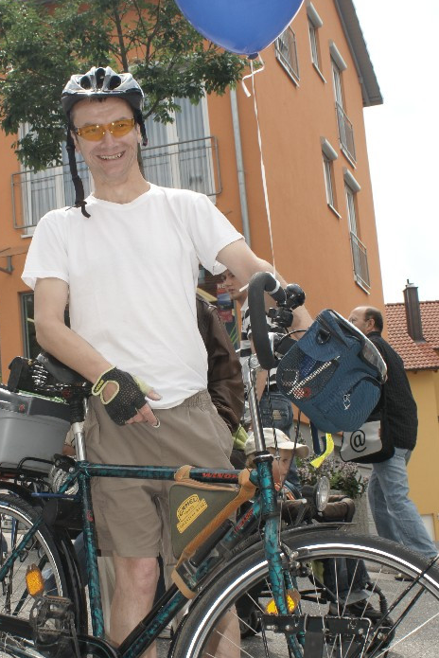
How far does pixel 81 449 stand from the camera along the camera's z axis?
2927 millimetres

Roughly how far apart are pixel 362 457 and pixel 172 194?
370cm

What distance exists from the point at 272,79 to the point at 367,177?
8.13 meters

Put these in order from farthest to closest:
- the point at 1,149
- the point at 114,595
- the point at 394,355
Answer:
the point at 1,149 > the point at 394,355 > the point at 114,595

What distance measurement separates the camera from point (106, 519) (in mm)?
2890

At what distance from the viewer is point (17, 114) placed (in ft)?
37.4

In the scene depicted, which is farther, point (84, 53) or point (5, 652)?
point (84, 53)

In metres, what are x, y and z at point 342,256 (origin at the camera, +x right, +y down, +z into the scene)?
(2.58, -1.52, 20.94)

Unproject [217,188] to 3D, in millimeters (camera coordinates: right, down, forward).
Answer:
(-38, -2254, 16208)

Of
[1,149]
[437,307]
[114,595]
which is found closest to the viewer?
[114,595]

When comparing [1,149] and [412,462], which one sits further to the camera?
[412,462]

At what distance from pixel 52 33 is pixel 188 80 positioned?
63.9 inches

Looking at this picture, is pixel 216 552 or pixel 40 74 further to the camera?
pixel 40 74

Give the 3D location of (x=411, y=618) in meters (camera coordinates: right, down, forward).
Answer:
(0.43, 0.66, 2.24)

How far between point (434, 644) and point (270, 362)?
0.76 m

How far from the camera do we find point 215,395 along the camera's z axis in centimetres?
415

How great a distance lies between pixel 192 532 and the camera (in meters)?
2.63

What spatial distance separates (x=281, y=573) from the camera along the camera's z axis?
238 cm

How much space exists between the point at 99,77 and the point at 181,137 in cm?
1382

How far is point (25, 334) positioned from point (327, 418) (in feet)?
49.4

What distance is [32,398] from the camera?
311 centimetres

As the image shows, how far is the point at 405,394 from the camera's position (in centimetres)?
662

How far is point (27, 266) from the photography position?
3056 mm
